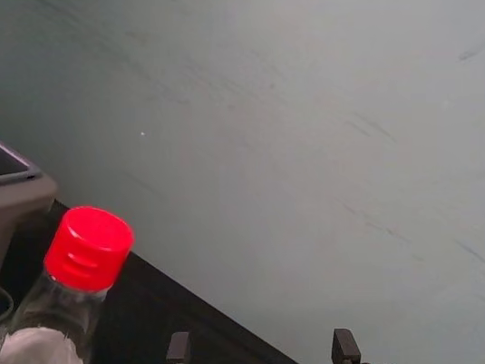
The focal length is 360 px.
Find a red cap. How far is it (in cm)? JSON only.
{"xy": [91, 245], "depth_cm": 13.1}
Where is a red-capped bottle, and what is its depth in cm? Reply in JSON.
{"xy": [34, 359], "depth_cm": 15.0}
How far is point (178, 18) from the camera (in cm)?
63.9
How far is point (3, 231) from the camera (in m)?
0.15
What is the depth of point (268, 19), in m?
0.60
